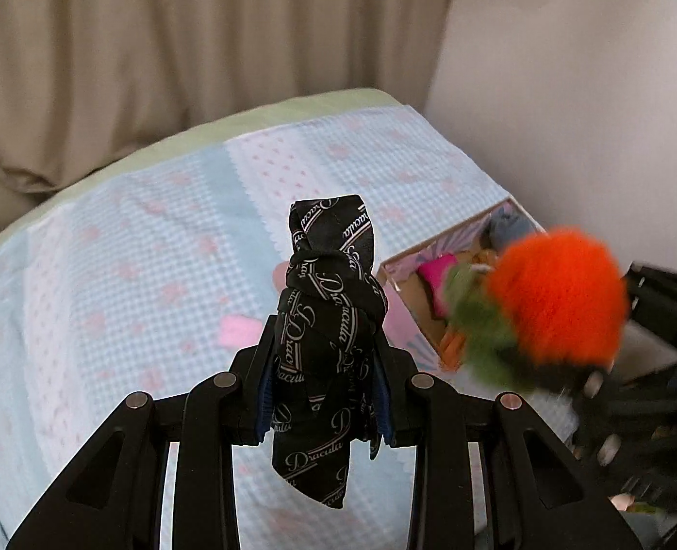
Input: How far is the spot at pixel <507, 417> located from the knotted black scarf near <329, 321> in centimeters?
Output: 6.1cm
Input: In this picture, how far from the camera is the spot at pixel <296, 43> in centimeters?
Output: 60.3cm
Input: Depth-wise, the spot at pixel <507, 417> or the knotted black scarf near <329, 321>: which comes first?
Output: The spot at pixel <507, 417>
Input: From where the camera stands, is the spot at pixel <497, 116> or the spot at pixel <145, 177> closer?
Output: The spot at pixel <145, 177>
Input: How far off is the spot at pixel <296, 43> from the spot at pixel <165, 265> in centimeters?
Output: 63.5cm
Input: From the camera, how far is the spot at pixel <258, 336> in centimeters?
Output: 42.3cm
Input: Work out how far the spot at pixel <258, 336> is from the spot at pixel <497, 116>. (in centimeters)
Output: 84.2cm
Input: From this vantage point, how far off is the spot at pixel <165, 265> in centimeters?
Output: 46.2cm
